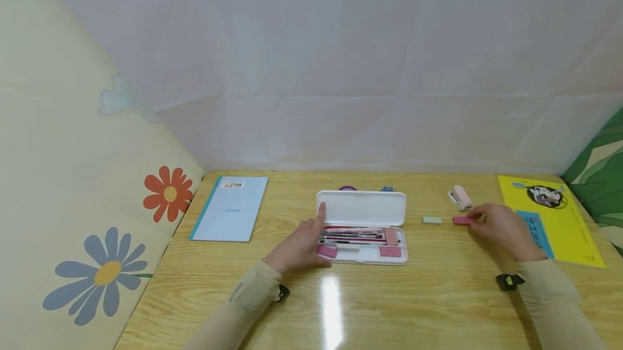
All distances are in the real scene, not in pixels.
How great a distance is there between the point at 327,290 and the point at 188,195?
0.445 m

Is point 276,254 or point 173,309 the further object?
point 173,309

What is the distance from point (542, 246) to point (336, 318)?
47.7cm

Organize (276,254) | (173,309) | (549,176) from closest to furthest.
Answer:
(276,254) → (173,309) → (549,176)

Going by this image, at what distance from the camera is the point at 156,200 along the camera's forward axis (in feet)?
1.820

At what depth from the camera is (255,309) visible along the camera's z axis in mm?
404

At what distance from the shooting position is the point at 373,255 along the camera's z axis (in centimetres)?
51.4

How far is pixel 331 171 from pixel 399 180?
7.84 inches

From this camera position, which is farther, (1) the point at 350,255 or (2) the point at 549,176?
(2) the point at 549,176

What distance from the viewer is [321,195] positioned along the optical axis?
0.559 metres

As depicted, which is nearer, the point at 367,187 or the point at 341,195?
the point at 341,195

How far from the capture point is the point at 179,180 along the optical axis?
62.4 centimetres

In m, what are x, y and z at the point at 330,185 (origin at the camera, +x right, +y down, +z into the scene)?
(0.054, 0.031, 0.671)

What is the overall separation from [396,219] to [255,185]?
1.257 feet

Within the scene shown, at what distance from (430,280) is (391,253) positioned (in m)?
0.095

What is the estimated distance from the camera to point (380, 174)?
686mm

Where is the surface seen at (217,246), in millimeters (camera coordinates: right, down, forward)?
(-214, 181, 567)

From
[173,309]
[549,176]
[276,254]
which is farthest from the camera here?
[549,176]

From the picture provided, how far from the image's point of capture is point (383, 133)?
22.93 inches

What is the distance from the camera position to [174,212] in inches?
24.05

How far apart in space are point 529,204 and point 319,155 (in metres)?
0.545

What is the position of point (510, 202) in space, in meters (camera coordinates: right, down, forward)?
(0.495, 0.075, 0.557)

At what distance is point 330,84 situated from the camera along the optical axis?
19.62 inches
